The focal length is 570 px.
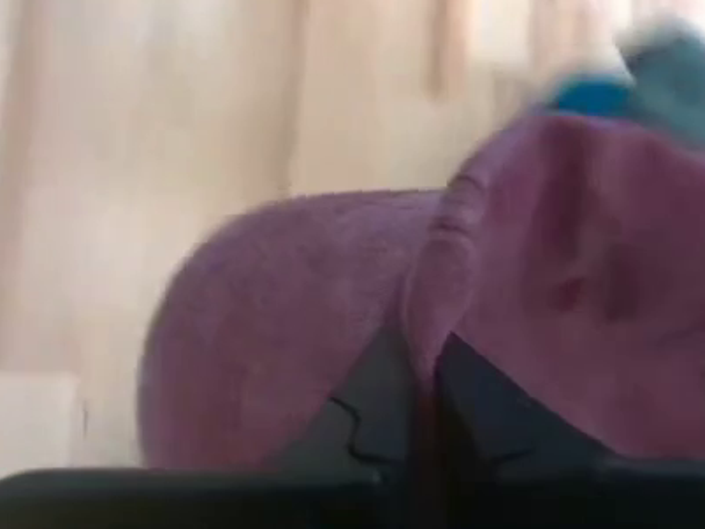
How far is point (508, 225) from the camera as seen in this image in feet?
0.415

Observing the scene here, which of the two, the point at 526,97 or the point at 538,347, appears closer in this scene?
the point at 538,347

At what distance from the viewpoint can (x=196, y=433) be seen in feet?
0.418

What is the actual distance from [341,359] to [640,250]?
78 mm

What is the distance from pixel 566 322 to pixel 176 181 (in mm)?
208

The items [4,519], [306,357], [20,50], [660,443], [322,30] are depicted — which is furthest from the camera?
[322,30]

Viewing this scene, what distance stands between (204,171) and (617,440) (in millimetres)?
222

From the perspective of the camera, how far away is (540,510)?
0.051 m

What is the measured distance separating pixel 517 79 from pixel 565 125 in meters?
0.227

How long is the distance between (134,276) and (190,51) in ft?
0.387

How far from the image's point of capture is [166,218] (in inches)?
11.09

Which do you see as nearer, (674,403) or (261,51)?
(674,403)

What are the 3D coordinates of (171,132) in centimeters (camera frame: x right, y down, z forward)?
(-9.1, -6.6, 28.5)

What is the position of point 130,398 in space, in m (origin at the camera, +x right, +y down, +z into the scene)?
(-0.105, 0.063, 0.273)

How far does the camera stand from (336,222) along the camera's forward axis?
0.442 ft

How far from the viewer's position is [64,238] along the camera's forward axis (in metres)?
0.270

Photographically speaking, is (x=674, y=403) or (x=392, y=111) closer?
(x=674, y=403)

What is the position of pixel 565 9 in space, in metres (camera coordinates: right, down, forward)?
(0.131, -0.158, 0.346)

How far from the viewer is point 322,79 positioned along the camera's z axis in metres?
0.306

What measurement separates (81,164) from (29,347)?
8.9 centimetres

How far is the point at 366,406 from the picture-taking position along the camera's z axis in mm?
72

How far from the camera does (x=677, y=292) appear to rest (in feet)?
0.465

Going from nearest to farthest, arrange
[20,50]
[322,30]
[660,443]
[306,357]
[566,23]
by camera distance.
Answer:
[306,357] < [660,443] < [20,50] < [322,30] < [566,23]
